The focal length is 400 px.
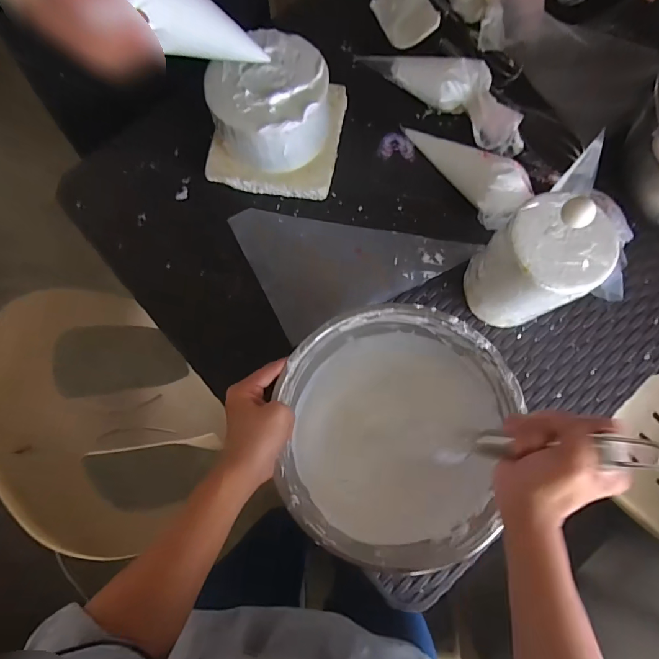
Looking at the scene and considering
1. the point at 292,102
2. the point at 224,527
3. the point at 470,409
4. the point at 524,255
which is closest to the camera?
the point at 224,527

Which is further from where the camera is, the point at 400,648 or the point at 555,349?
the point at 555,349

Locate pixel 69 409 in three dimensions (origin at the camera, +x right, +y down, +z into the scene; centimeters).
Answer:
(-35.7, 11.0, 55.4)

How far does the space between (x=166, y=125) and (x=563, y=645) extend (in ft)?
2.280

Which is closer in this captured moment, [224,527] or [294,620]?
[224,527]

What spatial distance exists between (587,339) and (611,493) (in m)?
0.269

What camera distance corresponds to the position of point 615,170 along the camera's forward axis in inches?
20.41

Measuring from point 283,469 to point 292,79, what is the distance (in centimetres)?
43.2

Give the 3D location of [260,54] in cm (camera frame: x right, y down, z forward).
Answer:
(-7.1, -28.4, 41.6)

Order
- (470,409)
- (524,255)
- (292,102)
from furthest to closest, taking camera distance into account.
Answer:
(292,102) > (470,409) > (524,255)

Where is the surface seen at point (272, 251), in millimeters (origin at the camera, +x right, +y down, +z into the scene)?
(-77, -104, 539)

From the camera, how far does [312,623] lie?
0.407 m

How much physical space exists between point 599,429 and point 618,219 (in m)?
0.323

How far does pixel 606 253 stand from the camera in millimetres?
374

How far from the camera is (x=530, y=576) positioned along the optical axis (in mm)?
296

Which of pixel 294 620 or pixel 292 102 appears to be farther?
pixel 292 102

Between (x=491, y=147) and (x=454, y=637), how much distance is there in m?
0.840

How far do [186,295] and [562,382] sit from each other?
0.489 m

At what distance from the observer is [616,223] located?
48.8 cm

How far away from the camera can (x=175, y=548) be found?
0.307m

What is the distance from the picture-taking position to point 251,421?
36.3cm

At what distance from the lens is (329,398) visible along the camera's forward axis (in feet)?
1.490

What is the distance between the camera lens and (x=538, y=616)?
0.947 ft
